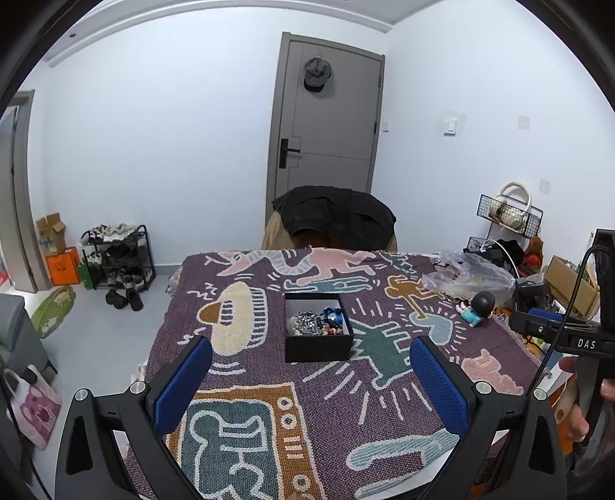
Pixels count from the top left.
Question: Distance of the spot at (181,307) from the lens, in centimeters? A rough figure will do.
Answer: 42 centimeters

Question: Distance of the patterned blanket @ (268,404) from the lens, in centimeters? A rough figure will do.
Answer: 28 centimeters

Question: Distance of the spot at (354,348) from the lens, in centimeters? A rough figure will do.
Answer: 39 centimeters

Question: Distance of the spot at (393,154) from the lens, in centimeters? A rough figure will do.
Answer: 155 centimeters

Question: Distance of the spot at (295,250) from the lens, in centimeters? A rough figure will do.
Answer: 68 centimeters

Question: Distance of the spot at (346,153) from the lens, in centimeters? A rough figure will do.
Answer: 174 centimeters

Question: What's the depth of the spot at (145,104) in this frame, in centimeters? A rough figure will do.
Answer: 112 centimeters

